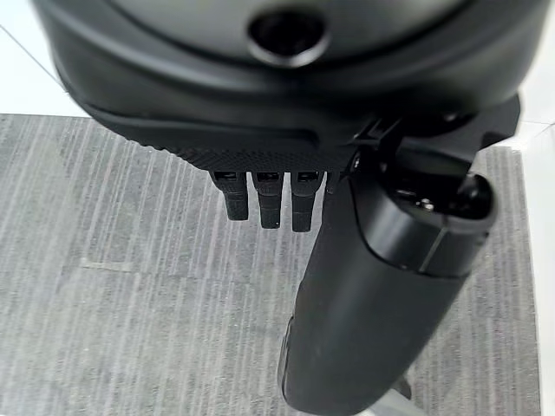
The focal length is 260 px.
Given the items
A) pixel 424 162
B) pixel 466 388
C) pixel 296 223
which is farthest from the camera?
pixel 466 388

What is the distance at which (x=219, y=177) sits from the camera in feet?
0.378

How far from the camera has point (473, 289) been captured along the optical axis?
0.579m

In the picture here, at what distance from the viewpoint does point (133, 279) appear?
1.944 feet

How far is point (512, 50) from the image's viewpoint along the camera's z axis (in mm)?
47

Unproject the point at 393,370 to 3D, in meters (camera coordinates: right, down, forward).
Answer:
(0.030, 0.044, 0.077)

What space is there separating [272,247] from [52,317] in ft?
1.661

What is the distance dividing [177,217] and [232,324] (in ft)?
0.919

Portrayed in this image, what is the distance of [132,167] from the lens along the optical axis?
660 mm

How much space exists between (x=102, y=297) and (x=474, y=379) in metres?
0.806

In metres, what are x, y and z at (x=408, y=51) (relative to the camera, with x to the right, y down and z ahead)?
(0.022, -0.031, 0.048)

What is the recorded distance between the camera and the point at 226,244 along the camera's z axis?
611 millimetres

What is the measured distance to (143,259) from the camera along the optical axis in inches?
23.75

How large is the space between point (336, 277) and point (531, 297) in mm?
733

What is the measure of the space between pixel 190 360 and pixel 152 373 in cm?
8.0

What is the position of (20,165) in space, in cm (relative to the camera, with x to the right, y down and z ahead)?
(-69.5, -13.6, 66.7)

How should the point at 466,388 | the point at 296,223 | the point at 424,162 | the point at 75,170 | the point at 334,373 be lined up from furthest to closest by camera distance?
1. the point at 75,170
2. the point at 466,388
3. the point at 296,223
4. the point at 334,373
5. the point at 424,162

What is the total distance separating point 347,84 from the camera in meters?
0.052

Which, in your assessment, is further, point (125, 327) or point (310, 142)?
point (125, 327)

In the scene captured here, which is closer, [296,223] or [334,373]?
[334,373]

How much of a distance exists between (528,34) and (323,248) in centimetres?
6.0

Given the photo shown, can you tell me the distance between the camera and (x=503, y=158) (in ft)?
2.150

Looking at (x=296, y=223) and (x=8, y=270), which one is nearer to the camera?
(x=296, y=223)
